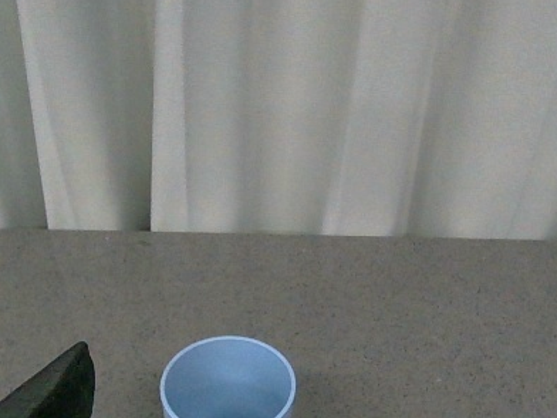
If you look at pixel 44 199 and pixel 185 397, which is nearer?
pixel 185 397

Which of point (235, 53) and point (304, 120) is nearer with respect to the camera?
point (235, 53)

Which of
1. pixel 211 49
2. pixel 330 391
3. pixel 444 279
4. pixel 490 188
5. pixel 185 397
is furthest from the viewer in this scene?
pixel 490 188

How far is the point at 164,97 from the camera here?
1.878ft

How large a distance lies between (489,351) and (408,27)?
0.31 m

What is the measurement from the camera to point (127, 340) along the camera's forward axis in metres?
0.50

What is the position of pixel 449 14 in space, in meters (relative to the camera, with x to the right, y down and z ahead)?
(0.166, -0.187, 0.562)

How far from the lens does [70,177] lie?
629 mm

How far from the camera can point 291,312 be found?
54.3 centimetres

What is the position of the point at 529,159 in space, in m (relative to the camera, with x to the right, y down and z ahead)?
(0.276, -0.053, 0.629)

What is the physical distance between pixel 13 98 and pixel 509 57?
1.693 ft

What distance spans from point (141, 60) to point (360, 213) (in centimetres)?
29.6

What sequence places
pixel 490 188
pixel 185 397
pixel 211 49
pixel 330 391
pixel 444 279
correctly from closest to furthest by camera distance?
pixel 185 397, pixel 330 391, pixel 211 49, pixel 444 279, pixel 490 188

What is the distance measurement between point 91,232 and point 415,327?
39.1 centimetres

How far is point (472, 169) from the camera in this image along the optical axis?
639 mm

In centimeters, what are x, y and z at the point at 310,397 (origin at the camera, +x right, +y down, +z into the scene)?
(2.6, 15.1, 44.6)

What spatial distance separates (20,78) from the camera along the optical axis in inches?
23.68

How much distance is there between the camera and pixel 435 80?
595 millimetres

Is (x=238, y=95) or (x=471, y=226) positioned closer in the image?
(x=238, y=95)

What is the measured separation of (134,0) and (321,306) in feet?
1.17

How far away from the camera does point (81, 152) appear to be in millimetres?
614

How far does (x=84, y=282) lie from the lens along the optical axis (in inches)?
22.82

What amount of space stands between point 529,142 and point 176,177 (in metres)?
0.39
